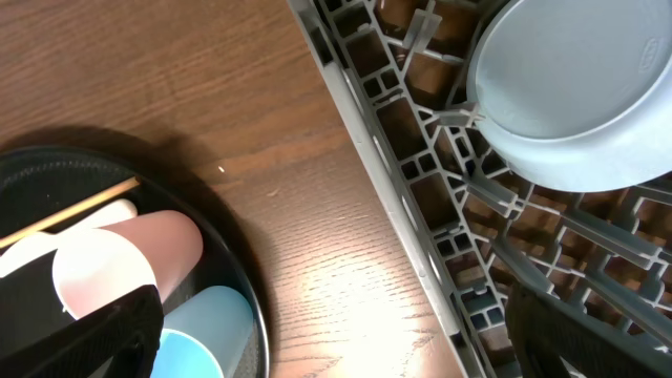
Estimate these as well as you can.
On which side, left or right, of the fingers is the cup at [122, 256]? left
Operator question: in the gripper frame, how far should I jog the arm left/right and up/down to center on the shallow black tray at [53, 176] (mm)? left: 258, then down: 48
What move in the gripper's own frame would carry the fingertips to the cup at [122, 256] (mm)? left: 145, then down: 69, then forward: 119
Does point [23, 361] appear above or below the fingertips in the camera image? below
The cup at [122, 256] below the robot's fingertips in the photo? no
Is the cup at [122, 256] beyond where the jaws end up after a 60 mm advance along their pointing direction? yes
